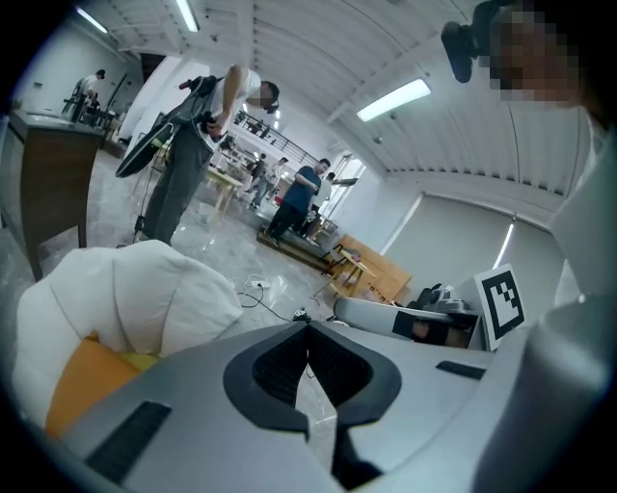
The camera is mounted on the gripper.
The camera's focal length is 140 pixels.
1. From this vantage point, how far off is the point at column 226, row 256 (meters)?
Approx. 1.52m
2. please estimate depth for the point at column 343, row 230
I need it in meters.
Approx. 3.81m
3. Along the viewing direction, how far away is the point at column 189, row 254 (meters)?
Approx. 1.16m
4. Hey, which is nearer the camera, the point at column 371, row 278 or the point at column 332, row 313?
The point at column 332, row 313
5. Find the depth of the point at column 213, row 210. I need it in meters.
Approx. 1.76m
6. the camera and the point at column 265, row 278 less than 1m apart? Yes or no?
No
